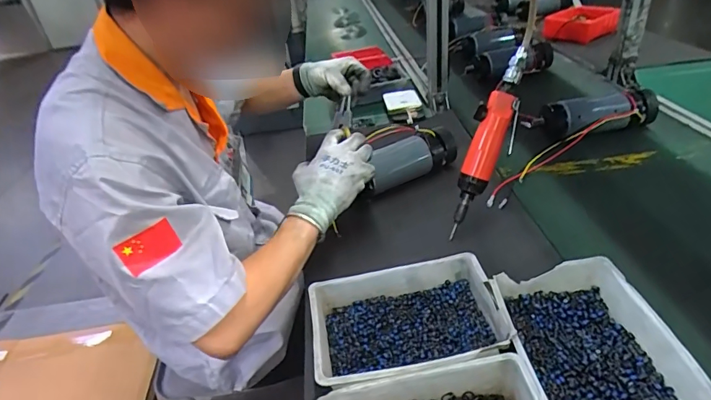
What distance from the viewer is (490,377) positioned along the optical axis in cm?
42.9

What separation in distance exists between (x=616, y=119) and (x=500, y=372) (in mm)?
648

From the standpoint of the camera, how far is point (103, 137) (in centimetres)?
46.0

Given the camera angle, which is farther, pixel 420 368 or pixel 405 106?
pixel 405 106

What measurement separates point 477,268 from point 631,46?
32.73 inches

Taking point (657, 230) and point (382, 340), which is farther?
point (657, 230)

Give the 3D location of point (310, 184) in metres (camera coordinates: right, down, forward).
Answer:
(-0.064, -0.022, 0.629)

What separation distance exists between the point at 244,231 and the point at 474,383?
394 millimetres

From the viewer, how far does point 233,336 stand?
1.661ft

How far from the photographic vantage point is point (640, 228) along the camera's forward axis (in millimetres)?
665

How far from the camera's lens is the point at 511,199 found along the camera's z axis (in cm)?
72.0

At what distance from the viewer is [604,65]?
121.0 cm

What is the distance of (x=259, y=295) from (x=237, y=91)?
0.989 ft

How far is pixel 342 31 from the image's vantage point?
1.840 m

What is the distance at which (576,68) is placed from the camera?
1240 mm

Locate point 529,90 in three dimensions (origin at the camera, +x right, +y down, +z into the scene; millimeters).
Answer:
(442, -279, 1129)

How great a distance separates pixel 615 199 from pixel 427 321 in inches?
16.12

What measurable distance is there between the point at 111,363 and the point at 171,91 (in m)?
1.217

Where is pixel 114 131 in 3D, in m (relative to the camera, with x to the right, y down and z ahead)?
(-0.255, -0.073, 0.472)

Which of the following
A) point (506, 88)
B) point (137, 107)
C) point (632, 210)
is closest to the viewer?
point (137, 107)

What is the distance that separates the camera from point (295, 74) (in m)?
0.759

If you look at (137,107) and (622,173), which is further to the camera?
(622,173)

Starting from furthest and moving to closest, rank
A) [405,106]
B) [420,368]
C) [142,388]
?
1. [142,388]
2. [405,106]
3. [420,368]
